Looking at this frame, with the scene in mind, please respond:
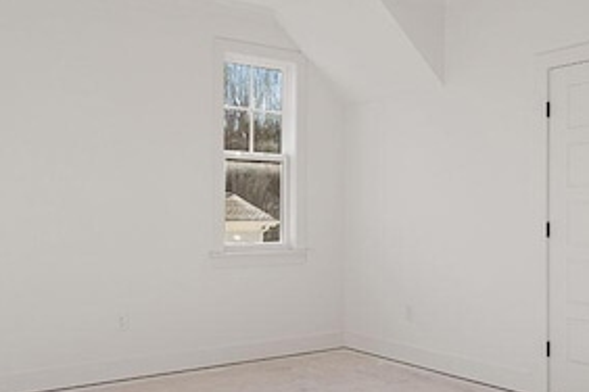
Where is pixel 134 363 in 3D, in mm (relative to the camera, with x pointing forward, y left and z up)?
(4816, 1139, -1206)

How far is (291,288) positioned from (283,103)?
1542 millimetres

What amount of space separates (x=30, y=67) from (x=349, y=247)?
9.47 ft

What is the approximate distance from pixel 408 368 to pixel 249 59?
107 inches

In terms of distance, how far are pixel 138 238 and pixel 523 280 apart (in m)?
2.66

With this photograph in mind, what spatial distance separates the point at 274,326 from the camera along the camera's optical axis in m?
5.55

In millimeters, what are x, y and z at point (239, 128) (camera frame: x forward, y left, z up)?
(5589, 438, 521)

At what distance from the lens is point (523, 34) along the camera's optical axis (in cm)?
458

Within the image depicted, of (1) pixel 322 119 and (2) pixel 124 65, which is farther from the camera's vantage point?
(1) pixel 322 119

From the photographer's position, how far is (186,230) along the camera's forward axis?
5131mm

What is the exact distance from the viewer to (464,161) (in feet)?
16.2

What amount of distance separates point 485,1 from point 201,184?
2.37 meters

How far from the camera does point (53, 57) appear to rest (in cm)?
464

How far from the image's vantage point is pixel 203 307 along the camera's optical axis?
519 centimetres

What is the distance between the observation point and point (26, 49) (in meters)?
4.54

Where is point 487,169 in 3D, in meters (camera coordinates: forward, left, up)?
(4.77, -1.33, 0.17)

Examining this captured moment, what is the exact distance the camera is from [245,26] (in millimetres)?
5511

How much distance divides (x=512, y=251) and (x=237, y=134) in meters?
2.32

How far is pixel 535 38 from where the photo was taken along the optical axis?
450cm

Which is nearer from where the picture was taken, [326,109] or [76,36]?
[76,36]

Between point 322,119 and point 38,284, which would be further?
point 322,119
